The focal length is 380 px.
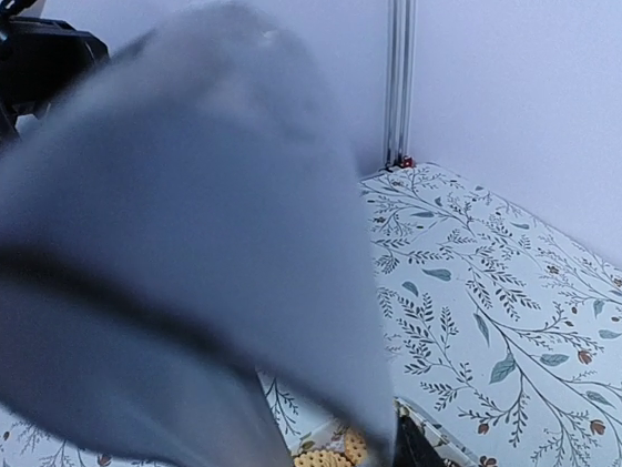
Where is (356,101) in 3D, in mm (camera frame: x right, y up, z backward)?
(72, 212, -579)

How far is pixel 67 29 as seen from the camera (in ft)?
0.515

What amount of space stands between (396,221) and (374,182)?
4.40 inches

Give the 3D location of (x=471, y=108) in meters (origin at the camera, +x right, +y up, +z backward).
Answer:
(0.237, 0.187, -0.505)

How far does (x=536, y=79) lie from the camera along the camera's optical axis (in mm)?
397

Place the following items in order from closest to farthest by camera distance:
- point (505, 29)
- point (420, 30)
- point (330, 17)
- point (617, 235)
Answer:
point (617, 235)
point (505, 29)
point (330, 17)
point (420, 30)

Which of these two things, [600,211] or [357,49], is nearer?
[600,211]

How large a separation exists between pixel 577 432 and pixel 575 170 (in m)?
0.321

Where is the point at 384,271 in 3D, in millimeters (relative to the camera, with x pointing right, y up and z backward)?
(76, -39, -387)

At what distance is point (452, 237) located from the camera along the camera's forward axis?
431 mm

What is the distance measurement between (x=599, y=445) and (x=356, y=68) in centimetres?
56.8

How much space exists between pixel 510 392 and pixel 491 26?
45.0 cm

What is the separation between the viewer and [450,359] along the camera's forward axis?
0.943ft

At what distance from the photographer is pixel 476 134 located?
0.515m

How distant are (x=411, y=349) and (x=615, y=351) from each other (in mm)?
209

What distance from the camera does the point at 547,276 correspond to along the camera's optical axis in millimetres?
362

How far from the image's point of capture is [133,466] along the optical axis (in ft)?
0.702

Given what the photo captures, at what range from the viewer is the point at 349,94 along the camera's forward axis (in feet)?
1.859

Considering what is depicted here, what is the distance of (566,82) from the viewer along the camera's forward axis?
1.187ft

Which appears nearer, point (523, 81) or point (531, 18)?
point (531, 18)

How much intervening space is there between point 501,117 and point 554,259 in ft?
0.693

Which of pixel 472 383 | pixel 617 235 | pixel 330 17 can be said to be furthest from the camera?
pixel 330 17
